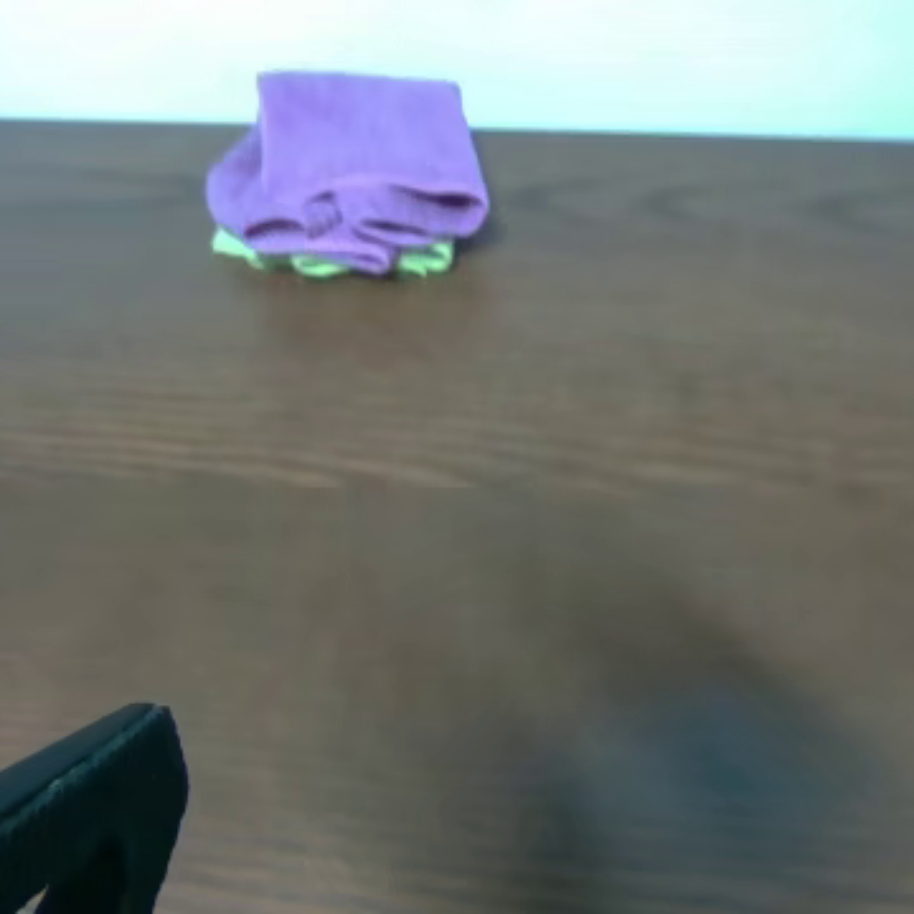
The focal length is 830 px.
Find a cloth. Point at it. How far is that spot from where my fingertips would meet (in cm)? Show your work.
Where the fingertips would meet: at (546, 750), depth ≈ 9.5 cm
Cloth: at (349, 181), depth ≈ 44.5 cm
Ahead = object depth − fingertip depth = 44.5 − 9.5 = 35.0 cm
Right of the fingertips ≈ -11.0 cm
Down from the fingertips ≈ -18.3 cm
Straight-line distance = √(ahead² + right² + down²) = √(35.0² + (-11.0)² + (-18.3)²) = 41.0 cm
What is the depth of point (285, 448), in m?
0.385
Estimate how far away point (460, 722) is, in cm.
29.6
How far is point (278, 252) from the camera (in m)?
0.456
